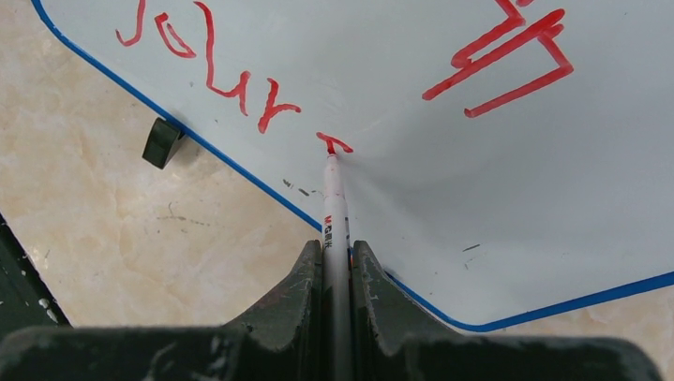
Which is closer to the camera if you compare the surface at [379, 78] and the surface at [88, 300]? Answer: surface at [379, 78]
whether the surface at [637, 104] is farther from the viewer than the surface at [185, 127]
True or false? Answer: False.
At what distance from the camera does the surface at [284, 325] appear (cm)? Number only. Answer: 7.5
